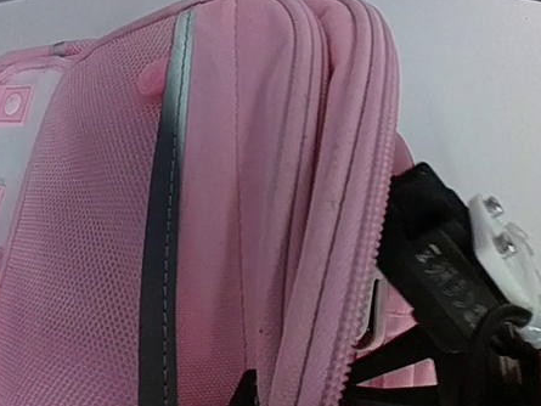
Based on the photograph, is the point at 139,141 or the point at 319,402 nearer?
the point at 319,402

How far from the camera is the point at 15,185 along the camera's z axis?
0.224 m

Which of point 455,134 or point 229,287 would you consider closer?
point 229,287

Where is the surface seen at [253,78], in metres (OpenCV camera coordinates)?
(-0.006, -0.041, 0.133)

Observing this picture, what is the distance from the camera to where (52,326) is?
0.151 m

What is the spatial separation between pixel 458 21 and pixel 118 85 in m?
0.445

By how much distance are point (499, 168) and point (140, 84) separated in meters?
0.368

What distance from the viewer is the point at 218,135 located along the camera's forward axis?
0.454 ft

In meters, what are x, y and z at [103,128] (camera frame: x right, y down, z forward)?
(-0.076, -0.033, 0.177)

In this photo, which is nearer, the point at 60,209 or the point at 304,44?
the point at 304,44

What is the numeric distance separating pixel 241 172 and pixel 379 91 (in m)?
0.052

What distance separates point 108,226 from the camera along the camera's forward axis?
0.158 m

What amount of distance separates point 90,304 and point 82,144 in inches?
3.01

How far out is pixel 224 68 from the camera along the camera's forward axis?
14.4 centimetres

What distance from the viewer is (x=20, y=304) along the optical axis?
0.163 metres

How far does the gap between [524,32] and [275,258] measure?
56.6cm

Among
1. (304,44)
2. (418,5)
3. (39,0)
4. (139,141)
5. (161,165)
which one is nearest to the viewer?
(304,44)

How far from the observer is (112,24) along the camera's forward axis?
37.9 centimetres

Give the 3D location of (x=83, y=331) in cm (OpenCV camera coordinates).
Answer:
(-7.3, 5.1, 14.6)

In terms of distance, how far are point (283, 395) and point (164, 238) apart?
77 millimetres

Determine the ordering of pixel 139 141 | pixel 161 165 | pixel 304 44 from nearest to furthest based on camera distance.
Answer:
pixel 304 44, pixel 161 165, pixel 139 141

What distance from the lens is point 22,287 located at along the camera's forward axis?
16.6 cm

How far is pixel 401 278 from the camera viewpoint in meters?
0.102
